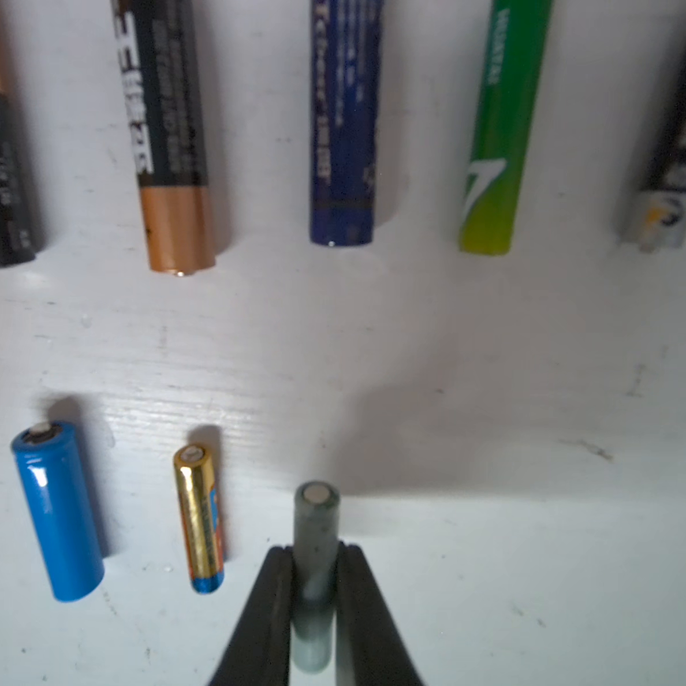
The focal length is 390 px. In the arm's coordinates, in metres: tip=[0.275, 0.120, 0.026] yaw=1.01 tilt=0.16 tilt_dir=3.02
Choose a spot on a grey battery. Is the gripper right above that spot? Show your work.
Grey battery: pixel (314, 522)
Going straight down, the gripper lands at: (309, 565)
Gap right in the picture ≈ 0.001 m
Gap up in the picture ≈ 0.019 m
Picture right, in the arm's axes = (cos(yaw), sin(yaw)) = (cos(1.01), sin(1.01)) = (0.532, 0.847)
Picture up, in the arm's axes = (-sin(yaw), cos(yaw)) = (-0.847, 0.532)
Move = gap right × picture right + gap up × picture up = 0.001 × (0.532, 0.847) + 0.019 × (-0.847, 0.532) = (-0.016, 0.011) m
New position = tip + move = (0.275, 0.120) + (-0.016, 0.011) = (0.259, 0.131) m
Length of the move = √((-0.016)² + 0.011²) = 0.019 m
Lined up (within 0.02 m)? 0.019 < 0.02, so yes
